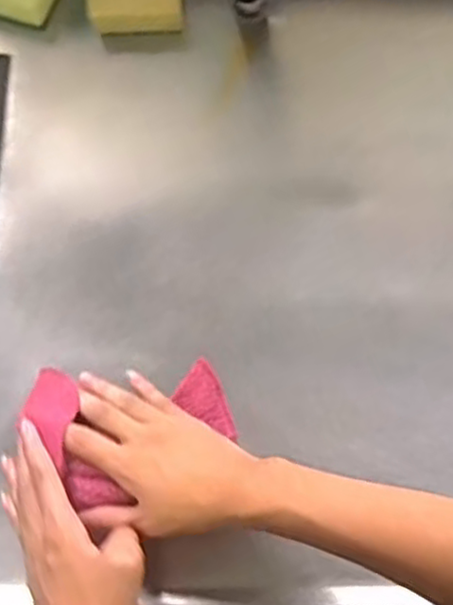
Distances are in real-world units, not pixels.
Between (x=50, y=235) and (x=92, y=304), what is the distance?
0.067m

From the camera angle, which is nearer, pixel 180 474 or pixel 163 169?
pixel 180 474

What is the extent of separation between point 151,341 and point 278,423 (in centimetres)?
12.1

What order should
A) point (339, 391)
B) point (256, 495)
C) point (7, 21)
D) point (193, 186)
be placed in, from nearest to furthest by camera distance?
1. point (256, 495)
2. point (339, 391)
3. point (193, 186)
4. point (7, 21)

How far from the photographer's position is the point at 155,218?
61.4cm

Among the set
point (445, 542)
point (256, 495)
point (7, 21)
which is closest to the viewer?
point (445, 542)

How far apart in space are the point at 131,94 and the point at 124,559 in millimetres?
402

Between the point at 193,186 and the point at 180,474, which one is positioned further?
the point at 193,186

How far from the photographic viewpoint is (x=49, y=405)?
0.537m

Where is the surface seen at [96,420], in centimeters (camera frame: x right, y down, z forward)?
(-9.3, 8.7, 52.6)

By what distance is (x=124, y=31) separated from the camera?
0.662 meters

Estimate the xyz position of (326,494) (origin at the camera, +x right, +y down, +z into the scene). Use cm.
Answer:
(6.2, 12.0, 42.9)

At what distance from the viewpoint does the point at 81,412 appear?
1.744 feet

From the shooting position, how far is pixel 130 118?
65.4 cm

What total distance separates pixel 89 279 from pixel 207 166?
0.138 meters

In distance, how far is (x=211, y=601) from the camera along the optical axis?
516mm

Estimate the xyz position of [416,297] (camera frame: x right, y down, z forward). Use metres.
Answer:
(0.152, -0.003, 0.563)

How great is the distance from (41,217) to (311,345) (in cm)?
24.4

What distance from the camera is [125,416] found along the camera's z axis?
529 millimetres

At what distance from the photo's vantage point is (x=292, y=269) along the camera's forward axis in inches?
22.98

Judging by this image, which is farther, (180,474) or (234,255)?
(234,255)

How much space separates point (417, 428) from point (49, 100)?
16.29 inches

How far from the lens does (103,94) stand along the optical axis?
0.664 metres
